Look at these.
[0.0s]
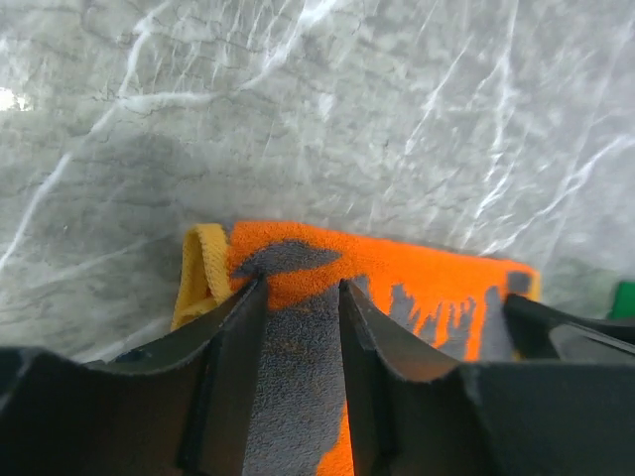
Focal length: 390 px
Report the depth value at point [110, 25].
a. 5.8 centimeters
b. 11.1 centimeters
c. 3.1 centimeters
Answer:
b
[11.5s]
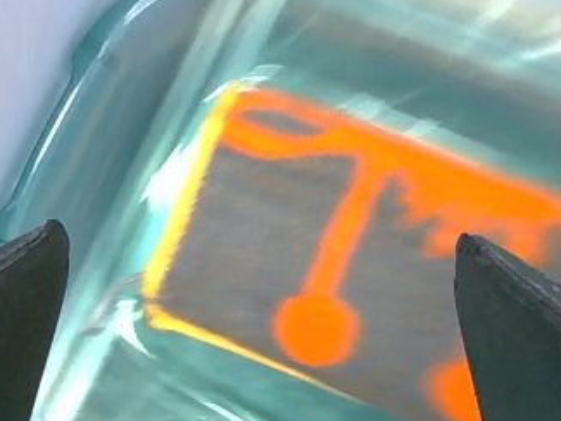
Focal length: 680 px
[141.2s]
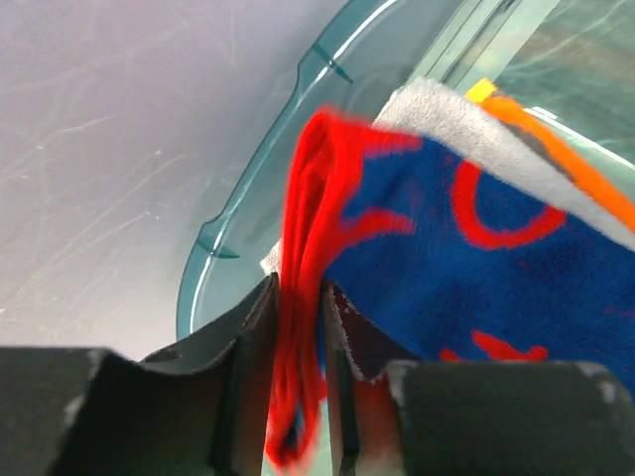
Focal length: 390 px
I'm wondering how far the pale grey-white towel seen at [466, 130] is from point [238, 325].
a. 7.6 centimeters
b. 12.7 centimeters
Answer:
b
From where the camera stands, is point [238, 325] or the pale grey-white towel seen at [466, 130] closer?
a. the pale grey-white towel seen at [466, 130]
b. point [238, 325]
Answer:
b
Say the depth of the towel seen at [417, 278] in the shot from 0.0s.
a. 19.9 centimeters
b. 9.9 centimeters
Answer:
a
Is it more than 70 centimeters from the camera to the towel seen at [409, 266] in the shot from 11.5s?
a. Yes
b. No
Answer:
b
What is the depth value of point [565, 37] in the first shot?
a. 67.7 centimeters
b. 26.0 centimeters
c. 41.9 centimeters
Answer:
b
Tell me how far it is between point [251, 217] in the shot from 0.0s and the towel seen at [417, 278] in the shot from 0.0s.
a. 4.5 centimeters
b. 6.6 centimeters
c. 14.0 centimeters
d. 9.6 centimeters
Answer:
d
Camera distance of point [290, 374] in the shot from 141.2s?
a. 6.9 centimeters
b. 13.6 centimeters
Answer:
b
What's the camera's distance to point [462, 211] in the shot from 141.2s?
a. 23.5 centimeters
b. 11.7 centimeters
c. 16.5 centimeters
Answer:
c
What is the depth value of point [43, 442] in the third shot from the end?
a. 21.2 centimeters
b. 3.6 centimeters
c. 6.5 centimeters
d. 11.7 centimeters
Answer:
b
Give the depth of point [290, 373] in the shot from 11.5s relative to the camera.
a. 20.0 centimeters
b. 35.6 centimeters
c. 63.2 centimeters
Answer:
b
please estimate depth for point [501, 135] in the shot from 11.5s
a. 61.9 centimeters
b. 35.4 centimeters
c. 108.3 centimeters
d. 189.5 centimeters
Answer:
b
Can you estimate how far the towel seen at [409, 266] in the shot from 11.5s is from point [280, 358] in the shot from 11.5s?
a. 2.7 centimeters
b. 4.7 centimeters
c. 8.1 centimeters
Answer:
c
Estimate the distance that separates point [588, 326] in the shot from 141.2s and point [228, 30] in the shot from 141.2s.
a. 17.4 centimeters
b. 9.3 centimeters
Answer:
a
